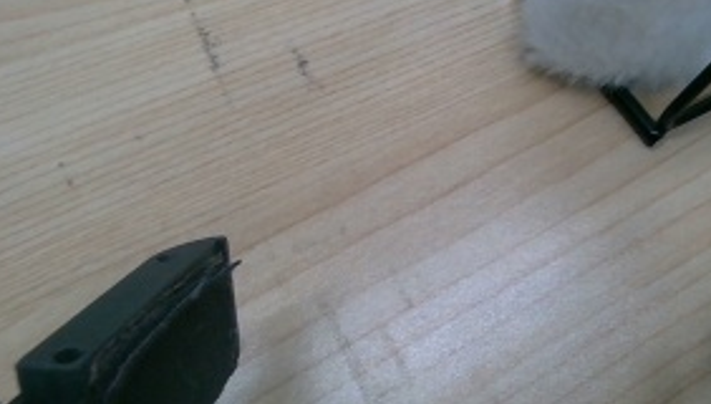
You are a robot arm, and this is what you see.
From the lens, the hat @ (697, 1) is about 10.5 cm away.
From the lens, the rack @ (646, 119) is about 12.8 cm away.
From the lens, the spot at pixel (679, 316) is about 11.0 cm away.
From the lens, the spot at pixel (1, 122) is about 15.4 cm away.
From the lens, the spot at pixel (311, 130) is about 14.2 cm away.
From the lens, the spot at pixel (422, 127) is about 13.9 cm away.
